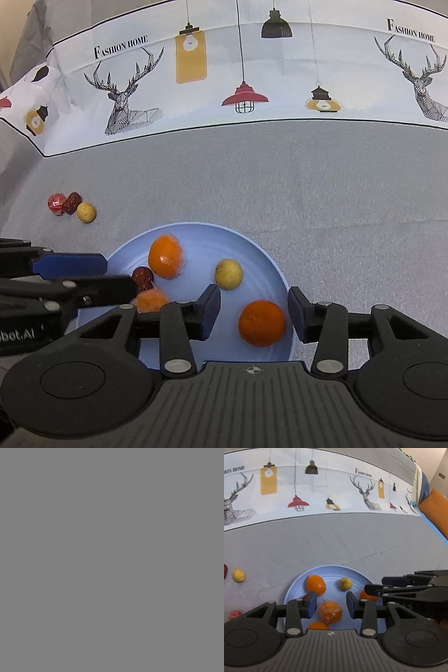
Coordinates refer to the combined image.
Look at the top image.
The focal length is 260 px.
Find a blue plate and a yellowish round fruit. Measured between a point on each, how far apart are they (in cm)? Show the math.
Blue plate: pixel (277, 272), depth ≈ 21.2 cm
Yellowish round fruit: pixel (229, 273), depth ≈ 21.9 cm
Difference across the image ≈ 4.0 cm
Depth difference = 21.9 − 21.2 = 0.7 cm
Straight-line distance = √(difference across the image² + depth difference²) = √(4.0² + 0.7²) = 4.1 cm
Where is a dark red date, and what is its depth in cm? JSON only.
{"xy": [143, 275], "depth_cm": 22.8}
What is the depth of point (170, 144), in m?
0.372
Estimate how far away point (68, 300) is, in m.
0.103
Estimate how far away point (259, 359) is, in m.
0.191
